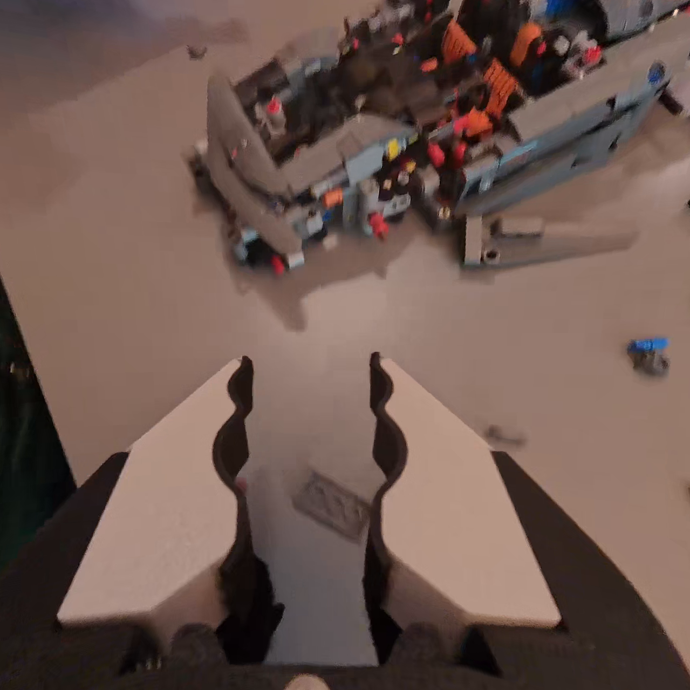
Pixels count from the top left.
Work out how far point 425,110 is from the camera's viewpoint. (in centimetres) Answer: 21.1
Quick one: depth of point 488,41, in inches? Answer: 9.0
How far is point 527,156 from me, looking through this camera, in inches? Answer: 8.4
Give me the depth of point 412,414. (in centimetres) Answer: 10.4
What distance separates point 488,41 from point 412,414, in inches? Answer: 8.0
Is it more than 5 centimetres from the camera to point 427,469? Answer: yep
